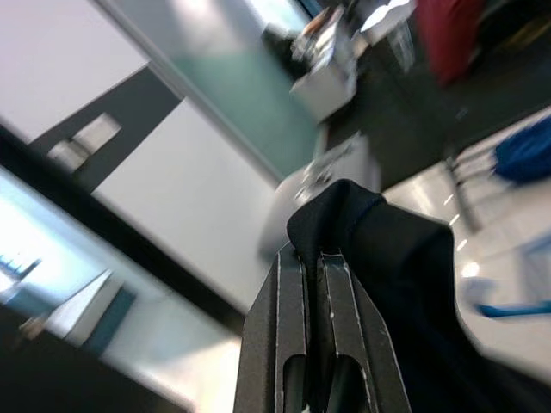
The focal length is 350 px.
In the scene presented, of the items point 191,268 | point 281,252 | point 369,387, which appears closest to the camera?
point 369,387

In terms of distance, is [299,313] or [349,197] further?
[349,197]

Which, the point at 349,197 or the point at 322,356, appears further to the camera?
the point at 349,197

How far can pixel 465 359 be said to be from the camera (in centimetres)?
9.9

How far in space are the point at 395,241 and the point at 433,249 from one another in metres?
0.011

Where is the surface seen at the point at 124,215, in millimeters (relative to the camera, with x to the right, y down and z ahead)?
(-454, 37, 1029)

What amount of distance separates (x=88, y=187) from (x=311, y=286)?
1039 mm

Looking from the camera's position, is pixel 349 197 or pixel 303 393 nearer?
pixel 303 393

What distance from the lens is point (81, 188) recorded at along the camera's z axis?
955mm

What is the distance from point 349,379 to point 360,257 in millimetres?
47

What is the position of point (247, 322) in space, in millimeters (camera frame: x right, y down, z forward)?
(-7, 26, 75)

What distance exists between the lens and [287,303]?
7.5cm

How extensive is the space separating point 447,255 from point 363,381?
61mm

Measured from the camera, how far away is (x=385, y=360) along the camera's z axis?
6.5cm

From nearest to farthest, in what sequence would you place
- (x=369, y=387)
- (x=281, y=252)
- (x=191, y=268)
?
(x=369, y=387), (x=281, y=252), (x=191, y=268)

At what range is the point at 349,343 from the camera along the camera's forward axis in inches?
2.65

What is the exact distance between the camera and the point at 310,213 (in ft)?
0.362

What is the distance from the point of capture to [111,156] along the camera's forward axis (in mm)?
1064

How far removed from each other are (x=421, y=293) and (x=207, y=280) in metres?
1.091

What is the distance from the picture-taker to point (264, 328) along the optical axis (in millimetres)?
70

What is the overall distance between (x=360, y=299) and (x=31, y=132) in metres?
1.089

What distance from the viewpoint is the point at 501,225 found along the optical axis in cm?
104.2

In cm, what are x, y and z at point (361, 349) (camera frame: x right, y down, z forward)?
(1.6, 2.8, 6.6)
